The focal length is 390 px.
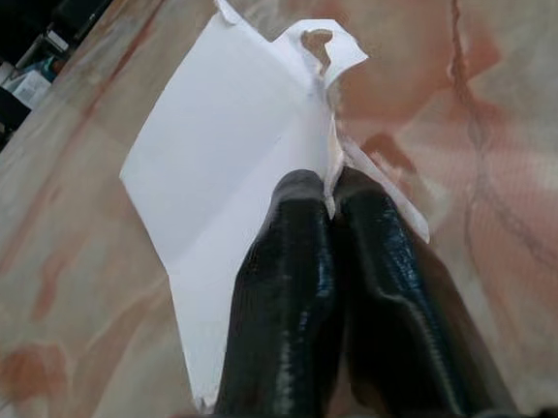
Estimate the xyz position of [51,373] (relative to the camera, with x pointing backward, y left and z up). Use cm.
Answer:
(-15.3, 8.7, -6.3)

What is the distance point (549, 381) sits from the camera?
0.067 meters

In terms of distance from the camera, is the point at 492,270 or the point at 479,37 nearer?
the point at 492,270

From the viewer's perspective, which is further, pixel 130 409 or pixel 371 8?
pixel 371 8

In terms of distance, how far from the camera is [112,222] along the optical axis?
0.608 ft

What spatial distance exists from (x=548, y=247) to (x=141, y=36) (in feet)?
1.163

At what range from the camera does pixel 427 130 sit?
4.34 inches

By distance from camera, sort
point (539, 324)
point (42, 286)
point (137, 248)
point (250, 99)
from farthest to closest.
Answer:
1. point (42, 286)
2. point (137, 248)
3. point (250, 99)
4. point (539, 324)

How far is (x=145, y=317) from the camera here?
137 mm

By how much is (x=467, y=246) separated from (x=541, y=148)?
0.029 metres

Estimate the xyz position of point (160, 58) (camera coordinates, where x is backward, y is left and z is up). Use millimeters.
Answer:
(-279, 83, 105)

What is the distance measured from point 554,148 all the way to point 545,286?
0.033m

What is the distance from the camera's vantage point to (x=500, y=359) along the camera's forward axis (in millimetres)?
73

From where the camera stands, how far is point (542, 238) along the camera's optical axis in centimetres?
7.9

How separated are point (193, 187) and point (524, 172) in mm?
111

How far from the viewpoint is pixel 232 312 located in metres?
0.067

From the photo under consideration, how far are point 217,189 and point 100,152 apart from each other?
13.9cm

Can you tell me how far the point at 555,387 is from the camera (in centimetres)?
6.6

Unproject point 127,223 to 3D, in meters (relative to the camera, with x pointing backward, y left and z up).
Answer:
(-0.175, 0.067, -0.006)

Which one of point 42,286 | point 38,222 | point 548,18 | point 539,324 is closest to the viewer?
point 539,324

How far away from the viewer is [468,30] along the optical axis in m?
0.122

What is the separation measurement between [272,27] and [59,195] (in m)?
0.168

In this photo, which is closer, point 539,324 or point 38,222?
point 539,324
